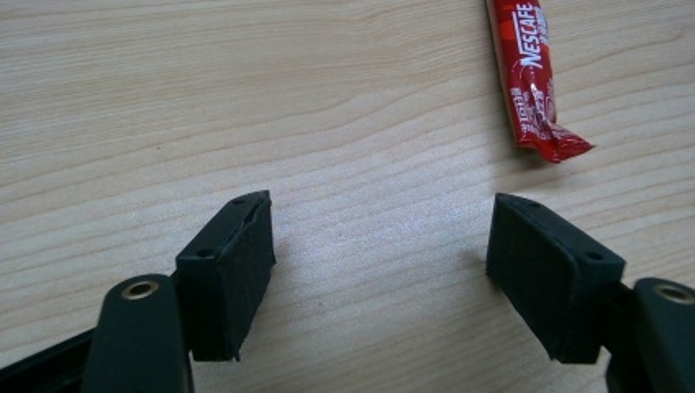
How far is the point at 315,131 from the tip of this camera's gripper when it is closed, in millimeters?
42

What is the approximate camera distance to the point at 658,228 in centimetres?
11.3

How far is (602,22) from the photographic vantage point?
6.57 inches

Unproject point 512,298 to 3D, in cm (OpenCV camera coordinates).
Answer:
(3.8, 2.4, 8.1)

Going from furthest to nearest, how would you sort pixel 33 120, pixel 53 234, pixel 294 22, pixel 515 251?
pixel 294 22 > pixel 33 120 > pixel 53 234 > pixel 515 251

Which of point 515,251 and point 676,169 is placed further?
point 676,169

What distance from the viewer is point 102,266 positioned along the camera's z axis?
10.4cm

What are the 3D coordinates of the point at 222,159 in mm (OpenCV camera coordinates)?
(-43, -13, 124)

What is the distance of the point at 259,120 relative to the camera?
0.436 ft

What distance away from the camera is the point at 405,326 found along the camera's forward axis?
9.8 cm

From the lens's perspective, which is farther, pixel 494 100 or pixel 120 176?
pixel 494 100

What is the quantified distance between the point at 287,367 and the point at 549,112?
11.7 cm

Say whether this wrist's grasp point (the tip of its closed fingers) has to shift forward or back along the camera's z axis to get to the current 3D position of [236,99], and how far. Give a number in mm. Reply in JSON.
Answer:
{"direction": "forward", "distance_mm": 25}

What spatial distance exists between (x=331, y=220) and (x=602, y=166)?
0.322 feet

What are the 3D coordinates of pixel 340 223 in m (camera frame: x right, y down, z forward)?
(-0.002, 0.009, 0.113)

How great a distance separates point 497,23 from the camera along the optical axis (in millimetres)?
143

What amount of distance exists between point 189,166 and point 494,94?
0.119 m

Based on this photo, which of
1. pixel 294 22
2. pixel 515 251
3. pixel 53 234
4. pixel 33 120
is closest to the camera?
pixel 515 251

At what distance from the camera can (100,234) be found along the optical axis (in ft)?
0.357

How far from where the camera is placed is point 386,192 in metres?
0.118

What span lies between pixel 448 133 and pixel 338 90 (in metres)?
0.046

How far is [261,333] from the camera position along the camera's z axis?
0.096 meters

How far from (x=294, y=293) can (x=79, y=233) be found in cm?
7.0

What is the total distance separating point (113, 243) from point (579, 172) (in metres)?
0.155

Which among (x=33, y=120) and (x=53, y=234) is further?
(x=33, y=120)

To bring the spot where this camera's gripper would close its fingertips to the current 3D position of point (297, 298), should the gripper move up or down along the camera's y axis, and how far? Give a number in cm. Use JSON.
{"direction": "down", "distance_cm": 2.3}

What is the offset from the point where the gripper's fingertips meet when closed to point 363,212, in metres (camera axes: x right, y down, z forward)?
(-0.005, -0.001, 0.002)
